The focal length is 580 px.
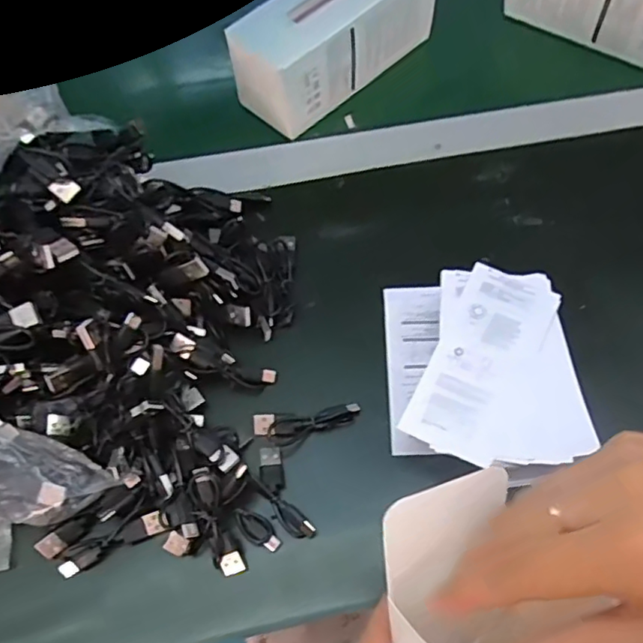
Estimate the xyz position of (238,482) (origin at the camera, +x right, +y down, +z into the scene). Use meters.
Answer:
(-0.046, 0.092, 0.322)

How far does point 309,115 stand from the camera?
0.48 metres

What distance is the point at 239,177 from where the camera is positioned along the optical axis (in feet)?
1.46

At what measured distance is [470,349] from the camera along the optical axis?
1.108 feet

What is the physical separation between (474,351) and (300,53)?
252 millimetres

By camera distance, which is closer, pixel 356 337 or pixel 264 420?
pixel 264 420

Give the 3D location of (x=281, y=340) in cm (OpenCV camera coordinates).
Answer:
(-2.5, 1.6, 39.1)

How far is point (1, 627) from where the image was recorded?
321 millimetres

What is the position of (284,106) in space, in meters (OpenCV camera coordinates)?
(-0.024, -0.151, 0.468)

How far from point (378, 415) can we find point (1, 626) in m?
0.25

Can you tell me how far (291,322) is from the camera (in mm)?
395

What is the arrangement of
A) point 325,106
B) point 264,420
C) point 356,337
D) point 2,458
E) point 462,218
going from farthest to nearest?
point 325,106, point 462,218, point 356,337, point 264,420, point 2,458

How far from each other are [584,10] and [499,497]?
1.459 ft

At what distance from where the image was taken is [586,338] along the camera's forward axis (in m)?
0.38

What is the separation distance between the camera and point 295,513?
1.060ft

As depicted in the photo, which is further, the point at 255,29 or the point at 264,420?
the point at 255,29

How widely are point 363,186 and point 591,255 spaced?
0.17 m

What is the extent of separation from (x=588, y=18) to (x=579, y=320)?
0.873 feet

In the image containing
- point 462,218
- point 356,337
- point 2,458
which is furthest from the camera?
point 462,218

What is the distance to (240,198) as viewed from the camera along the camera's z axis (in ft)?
1.43

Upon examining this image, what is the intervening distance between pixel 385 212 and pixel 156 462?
0.24 metres

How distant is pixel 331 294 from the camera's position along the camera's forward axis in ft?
1.33
